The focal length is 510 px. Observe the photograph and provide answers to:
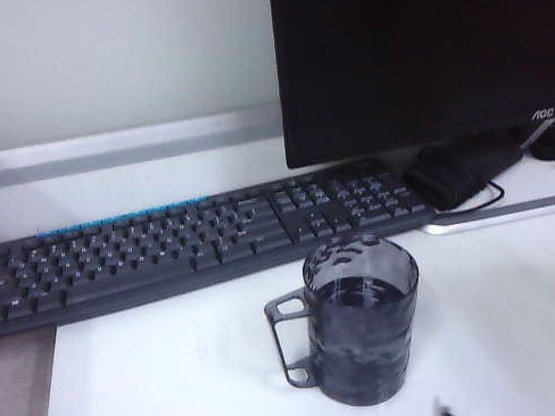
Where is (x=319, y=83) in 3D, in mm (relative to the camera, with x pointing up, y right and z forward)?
(111, 37, 465)

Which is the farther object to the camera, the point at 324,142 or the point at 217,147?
the point at 217,147

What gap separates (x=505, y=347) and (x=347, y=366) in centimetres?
14.2

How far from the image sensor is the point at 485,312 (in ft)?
1.412

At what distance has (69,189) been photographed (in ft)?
1.816

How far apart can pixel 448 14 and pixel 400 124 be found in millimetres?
104

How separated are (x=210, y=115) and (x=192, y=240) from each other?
0.142 metres

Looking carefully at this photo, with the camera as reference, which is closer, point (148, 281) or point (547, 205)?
point (148, 281)

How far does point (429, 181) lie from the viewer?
0.557 metres

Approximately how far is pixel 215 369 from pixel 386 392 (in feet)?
0.435

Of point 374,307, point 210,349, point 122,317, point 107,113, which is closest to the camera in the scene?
point 374,307

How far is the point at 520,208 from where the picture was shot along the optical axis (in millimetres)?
545

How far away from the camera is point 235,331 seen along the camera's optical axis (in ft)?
1.429

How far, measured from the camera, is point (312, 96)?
0.470 meters

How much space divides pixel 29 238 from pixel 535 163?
588mm

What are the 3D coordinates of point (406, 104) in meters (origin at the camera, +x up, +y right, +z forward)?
(0.099, 0.123, 0.495)

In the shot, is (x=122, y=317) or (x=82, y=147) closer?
(x=122, y=317)

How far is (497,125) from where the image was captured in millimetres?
532

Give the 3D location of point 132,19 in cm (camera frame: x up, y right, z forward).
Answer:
(17.8, -13.7, 50.2)

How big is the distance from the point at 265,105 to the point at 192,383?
0.311m

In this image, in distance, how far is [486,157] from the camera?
23.45 inches

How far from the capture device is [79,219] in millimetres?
572

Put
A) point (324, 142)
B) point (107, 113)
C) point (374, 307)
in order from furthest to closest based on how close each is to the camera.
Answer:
point (107, 113) → point (324, 142) → point (374, 307)
